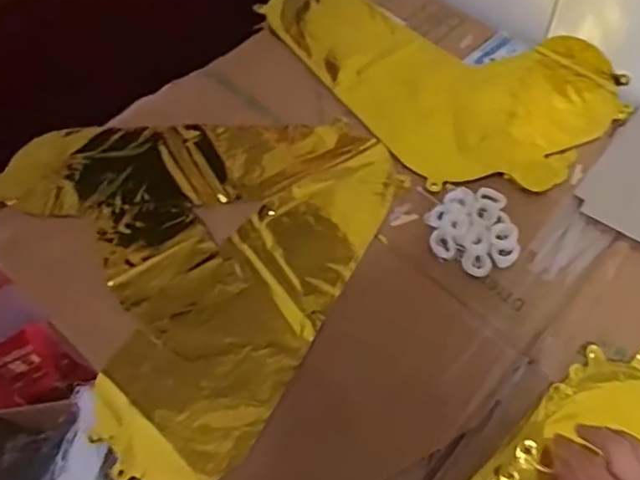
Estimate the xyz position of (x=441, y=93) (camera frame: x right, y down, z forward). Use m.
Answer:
(0.136, -0.164, 0.646)

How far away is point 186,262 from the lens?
553 mm

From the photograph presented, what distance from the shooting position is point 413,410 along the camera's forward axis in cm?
47.5

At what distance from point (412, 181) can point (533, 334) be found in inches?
7.43

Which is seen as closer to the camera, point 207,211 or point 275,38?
point 207,211

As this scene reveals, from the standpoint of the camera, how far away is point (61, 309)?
62.6cm

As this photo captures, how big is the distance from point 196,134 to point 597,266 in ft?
1.40

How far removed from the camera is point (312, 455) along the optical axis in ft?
1.52

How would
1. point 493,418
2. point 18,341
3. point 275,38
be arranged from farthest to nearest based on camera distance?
point 18,341 → point 275,38 → point 493,418

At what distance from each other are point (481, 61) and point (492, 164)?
0.524 feet

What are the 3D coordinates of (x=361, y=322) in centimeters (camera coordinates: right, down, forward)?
(3.7, 7.2, 51.0)

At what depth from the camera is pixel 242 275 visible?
1.778 feet

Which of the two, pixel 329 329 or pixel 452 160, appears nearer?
pixel 329 329

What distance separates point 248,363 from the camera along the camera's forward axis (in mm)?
502

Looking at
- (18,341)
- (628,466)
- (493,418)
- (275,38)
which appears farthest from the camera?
(18,341)

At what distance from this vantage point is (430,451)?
0.46m

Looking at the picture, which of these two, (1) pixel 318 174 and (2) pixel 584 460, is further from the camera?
(1) pixel 318 174

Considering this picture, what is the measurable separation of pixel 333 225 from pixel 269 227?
60mm

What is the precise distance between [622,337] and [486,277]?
13.4cm

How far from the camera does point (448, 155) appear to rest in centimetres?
59.0

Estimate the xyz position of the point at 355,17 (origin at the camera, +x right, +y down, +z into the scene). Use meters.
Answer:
(0.044, -0.270, 0.719)

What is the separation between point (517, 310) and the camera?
0.51 meters

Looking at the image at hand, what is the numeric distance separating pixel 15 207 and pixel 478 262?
0.45 metres
